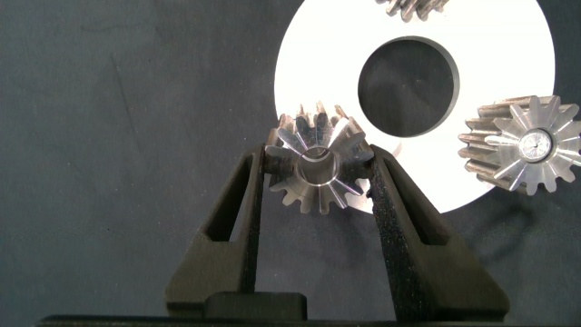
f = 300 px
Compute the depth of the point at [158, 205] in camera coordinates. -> The distance between the lens and the point at [158, 205] is 18 centimeters.
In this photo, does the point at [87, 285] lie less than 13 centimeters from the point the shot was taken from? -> no
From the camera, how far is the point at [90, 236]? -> The point at [90, 236] is at a depth of 19 centimeters.
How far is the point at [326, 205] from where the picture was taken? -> The distance between the lens and the point at [326, 205] is 12 centimeters.
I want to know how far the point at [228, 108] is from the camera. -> The range from the camera to the point at [228, 108] is 17 centimeters.
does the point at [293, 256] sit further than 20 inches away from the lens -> no
